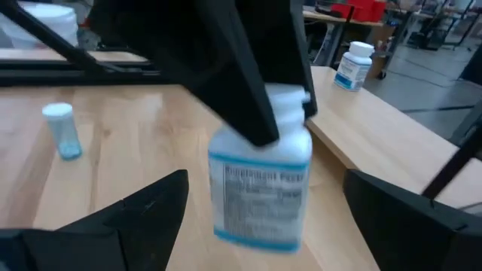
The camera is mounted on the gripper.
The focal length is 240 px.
[INFO] fingertip move to the white cap seen at (362, 49) (L/R, U/D, F/B): Right 20.5 cm, then up 5.0 cm, then forward 36.5 cm
[INFO] jaws-to-white bottle seen at (258, 175) translation: Left 0.3 cm, then up 0.1 cm, then back 0.0 cm
